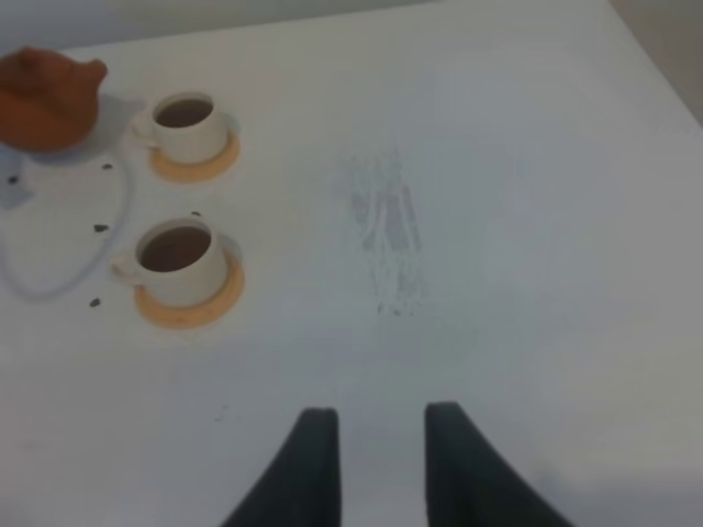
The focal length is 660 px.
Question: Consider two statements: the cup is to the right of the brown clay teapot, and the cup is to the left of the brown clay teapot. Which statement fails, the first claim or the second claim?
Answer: the second claim

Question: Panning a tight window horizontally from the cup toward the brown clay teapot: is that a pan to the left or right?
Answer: left

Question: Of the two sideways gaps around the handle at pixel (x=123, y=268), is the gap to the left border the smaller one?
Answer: yes

